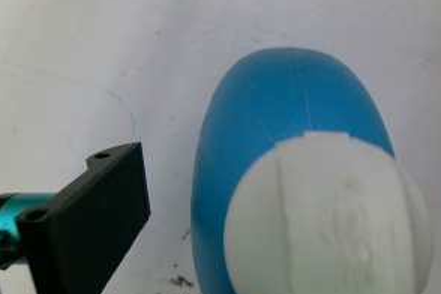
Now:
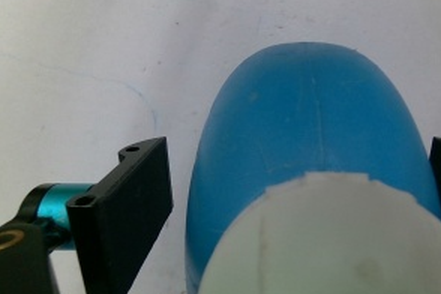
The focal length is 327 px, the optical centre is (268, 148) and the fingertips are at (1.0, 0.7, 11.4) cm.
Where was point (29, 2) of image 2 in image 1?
[6, 4]
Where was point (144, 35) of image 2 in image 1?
[125, 41]
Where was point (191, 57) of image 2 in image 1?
[171, 65]
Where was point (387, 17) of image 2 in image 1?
[353, 36]
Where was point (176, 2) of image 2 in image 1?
[157, 12]
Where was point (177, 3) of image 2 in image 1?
[159, 13]
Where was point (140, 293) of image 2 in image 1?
out of view
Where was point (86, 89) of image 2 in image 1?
[63, 92]
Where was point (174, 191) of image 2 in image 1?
[151, 194]
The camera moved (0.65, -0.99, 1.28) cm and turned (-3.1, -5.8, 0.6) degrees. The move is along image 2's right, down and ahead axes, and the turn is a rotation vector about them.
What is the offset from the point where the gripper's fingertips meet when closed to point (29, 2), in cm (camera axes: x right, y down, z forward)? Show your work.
Match in image 1: (6, 4)
Lens distortion: small
Without the rotation = (6, 4) rotated by (3.1, 5.8, -0.6) degrees = (50, -4)
Shift in x = 50 - 29 = 21 px
Pixels from centre = 50 - 268 = -218 px
Depth = (focal length * move right - pixels from centre * move ahead) / shift = (327 * 0.65 - (-218) * 1.28) / 21 = (212.55 - (-279.04)) / 21 = 491.59 / 21 = 23.4 cm
Right of the camera ~ -17.4 cm
Down from the camera ~ -10.6 cm
From the fingertips = (right, down, depth) - fingertips = (-17.4, -10.6, 23.4) - (1.0, 0.7, 11.4) = (-18.4, -11.3, 12.0) cm
Between the fingers? no
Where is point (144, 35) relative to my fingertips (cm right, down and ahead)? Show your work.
Match in image 1: (125, 41)
Lens distortion: small
Without the rotation = (125, 41) rotated by (3.1, 5.8, -0.6) degrees = (159, 27)
Shift in x = 159 - 144 = 15 px
Pixels from centre = 159 - 268 = -109 px
Depth = (focal length * move right - pixels from centre * move ahead) / shift = (327 * 0.65 - (-109) * 1.28) / 15 = (212.55 - (-139.52)) / 15 = 352.07 / 15 = 23.5 cm
Right of the camera = (x - centre x) * depth / focal length = (144 - 268) * 23.5 / 327 = -8.9 cm
Down from the camera = (y - centre y) * depth / focal length = (35 - 148) * 23.5 / 327 = -8.1 cm
From the fingertips = (right, down, depth) - fingertips = (-8.9, -8.1, 23.5) - (1.0, 0.7, 11.4) = (-9.9, -8.8, 12.1) cm
Between the fingers? no
